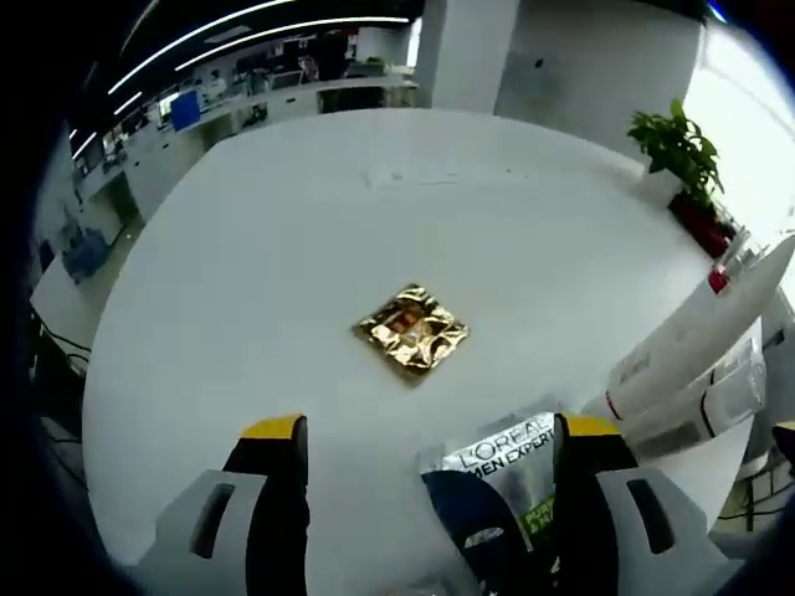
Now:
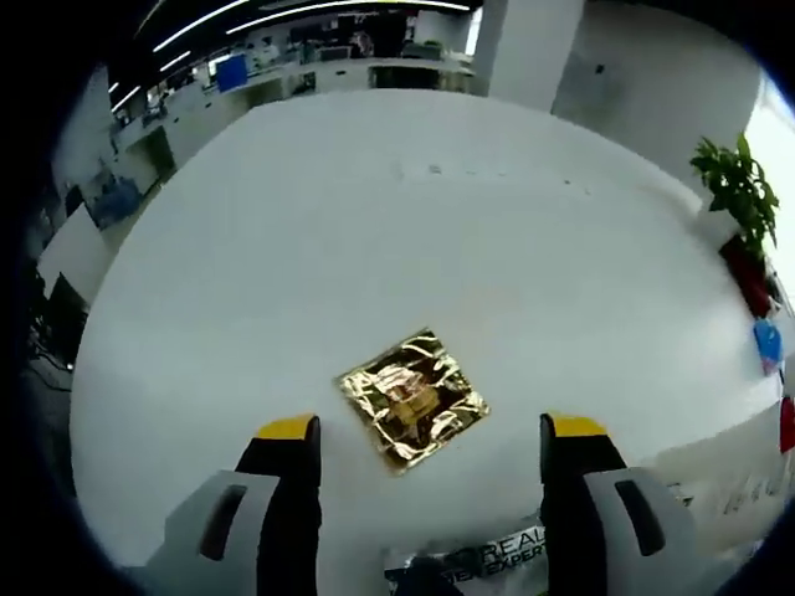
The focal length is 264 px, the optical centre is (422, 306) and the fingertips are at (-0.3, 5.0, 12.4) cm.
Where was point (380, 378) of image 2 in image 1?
[385, 319]
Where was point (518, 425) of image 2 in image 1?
[504, 342]
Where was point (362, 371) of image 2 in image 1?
[370, 319]
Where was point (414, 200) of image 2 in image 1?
[385, 201]
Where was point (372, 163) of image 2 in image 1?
[342, 177]
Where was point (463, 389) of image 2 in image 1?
[448, 320]
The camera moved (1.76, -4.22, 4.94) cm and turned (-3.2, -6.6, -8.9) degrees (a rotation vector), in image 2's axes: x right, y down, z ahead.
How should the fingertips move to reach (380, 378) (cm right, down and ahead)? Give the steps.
Match in image 1: (385, 319)
Lens distortion: small
With the camera's turn undone = (385, 319) rotated by (3.2, 6.6, 8.9) degrees = (415, 301)
Parallax in y = 301 - 378 = -77 px
Pixels from centre = 301 - 306 = -5 px
Depth = (focal length · move down - pixels from centre · move ahead) / parallax = (264 · (-4.22) - (-5) · 4.94) / (-77) = (-1114.08 - (-24.7)) / (-77) = -1089.38 / (-77) = 14.1 cm
Right of the camera = (x - centre x) · depth / focal length = (380 - 422) · 14.1 / 264 = -2.2 cm
Down from the camera = (y - centre y) · depth / focal length = (378 - 306) · 14.1 / 264 = 3.8 cm
Offset = (right, down, depth) - fingertips = (-2.2, 3.8, 14.1) - (-0.3, 5.0, 12.4) = (-1.9, -1.2, 1.7) cm
Would closing now pinch that exact spot? no
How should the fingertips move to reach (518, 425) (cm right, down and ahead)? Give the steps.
Match in image 1: (504, 342)
Lens distortion: too large to triangulate
Depth by eye ≈ 13.1 cm
Right of the camera ≈ 5.4 cm
Down from the camera ≈ 6.7 cm
Offset = (right, down, depth) - fingertips = (5.4, 6.7, 13.1) - (-0.3, 5.0, 12.4) = (5.7, 1.7, 0.7) cm
Would closing now pinch that exact spot? no
